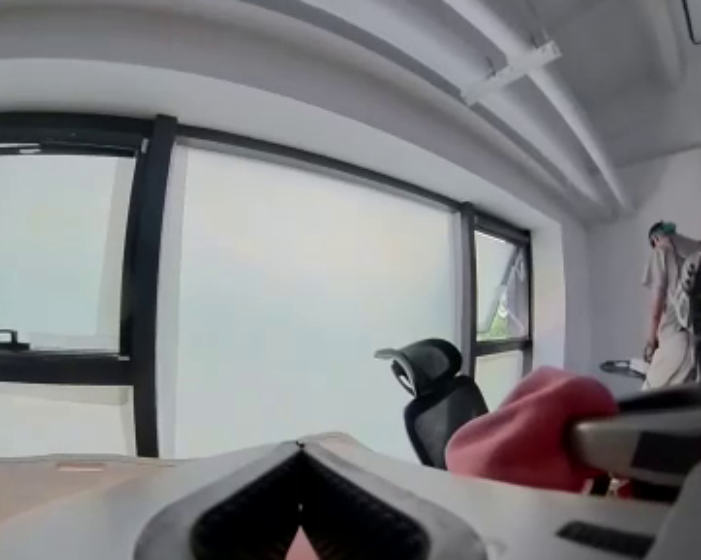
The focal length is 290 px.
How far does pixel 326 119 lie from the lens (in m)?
1.01

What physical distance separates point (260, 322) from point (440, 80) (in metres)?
1.25

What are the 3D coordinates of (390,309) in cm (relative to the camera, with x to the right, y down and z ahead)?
(20.0, 14.4, 147.3)

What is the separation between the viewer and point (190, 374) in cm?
93.7

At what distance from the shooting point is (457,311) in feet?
5.76

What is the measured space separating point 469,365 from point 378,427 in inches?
26.42

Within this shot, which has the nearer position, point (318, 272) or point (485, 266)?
point (318, 272)

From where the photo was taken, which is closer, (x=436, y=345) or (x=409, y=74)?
(x=436, y=345)

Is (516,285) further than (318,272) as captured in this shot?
Yes

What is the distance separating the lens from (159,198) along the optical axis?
0.85m

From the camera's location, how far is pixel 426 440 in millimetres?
549

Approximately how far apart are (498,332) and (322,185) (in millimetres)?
1729

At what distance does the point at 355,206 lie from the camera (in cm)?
142.8

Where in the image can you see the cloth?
(531, 429)

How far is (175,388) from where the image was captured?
0.89m

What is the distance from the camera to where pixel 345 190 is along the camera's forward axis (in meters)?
1.41

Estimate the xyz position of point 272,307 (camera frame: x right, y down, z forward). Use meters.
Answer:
(-0.314, 0.109, 1.142)

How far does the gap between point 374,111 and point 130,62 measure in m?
0.86
